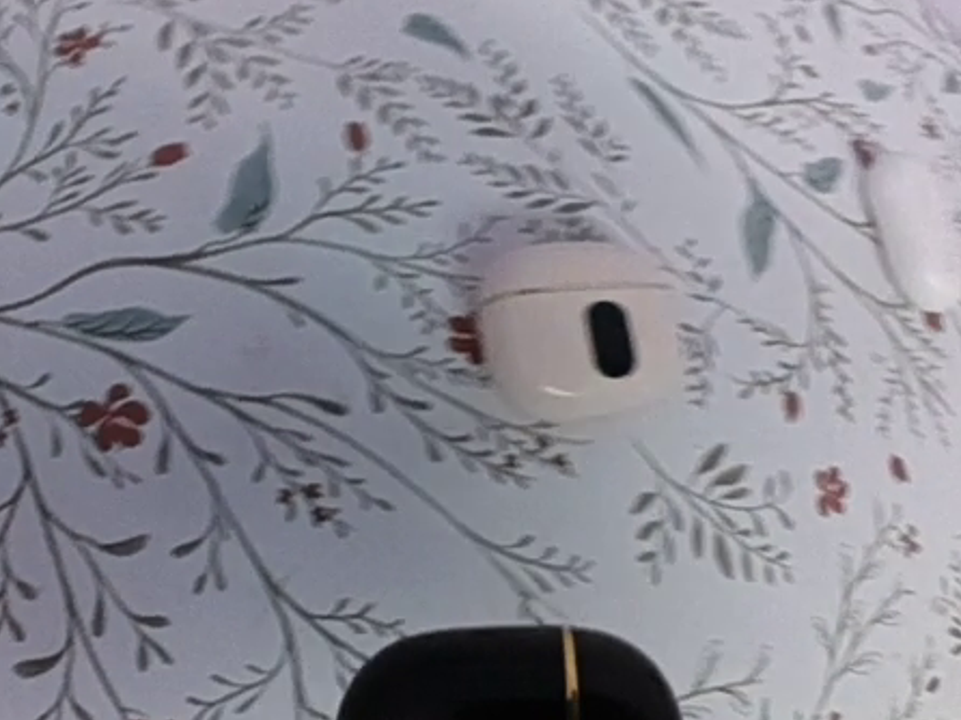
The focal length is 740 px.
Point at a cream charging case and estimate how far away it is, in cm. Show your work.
Pixel: (576, 317)
Endpoints: (574, 245), (583, 419)
Apparent size = √((583 - 574)² + (419 - 245)²) = 174 px
Real size ≈ 4.3 cm
Depth = focal length × real size / apparent size = 740 × 4.3 / 174 = 18.3 cm
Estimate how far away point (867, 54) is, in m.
0.297
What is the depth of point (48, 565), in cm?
13.6
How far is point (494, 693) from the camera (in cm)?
7.7
